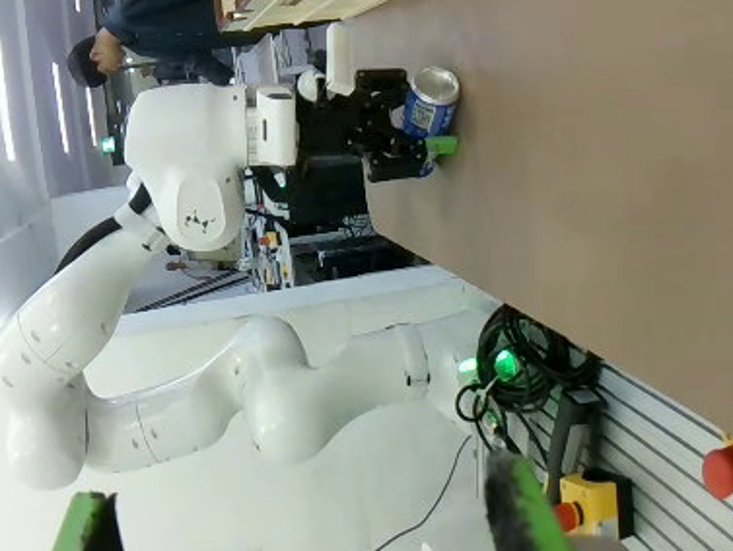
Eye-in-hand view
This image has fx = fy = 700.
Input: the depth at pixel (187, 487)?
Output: Looks like 77.0 inches.
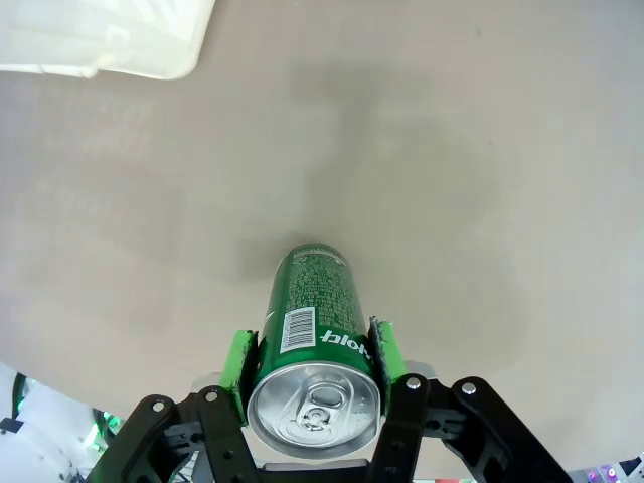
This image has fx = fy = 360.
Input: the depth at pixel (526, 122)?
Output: Looks like 8.2 inches.
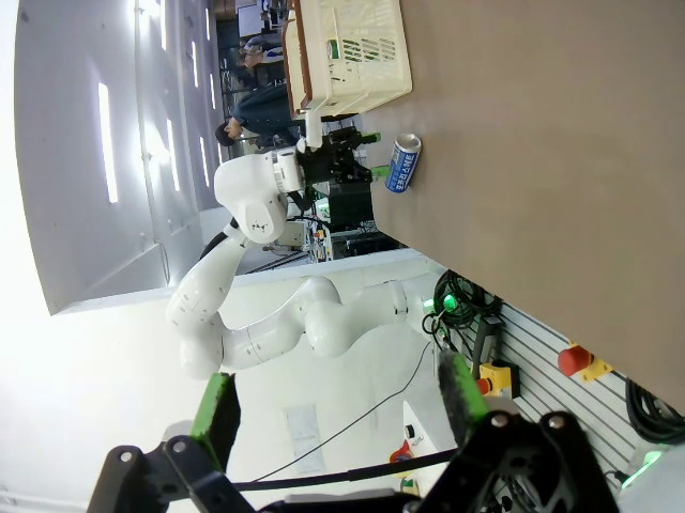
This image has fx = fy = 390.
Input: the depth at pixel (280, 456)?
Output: Looks like 83.8 inches.
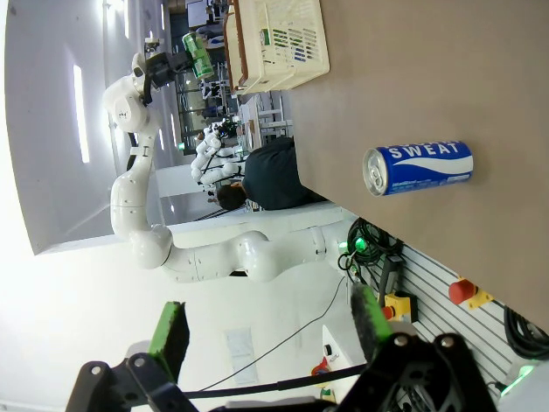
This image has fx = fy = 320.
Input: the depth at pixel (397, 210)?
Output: Looks like 20.8 inches.
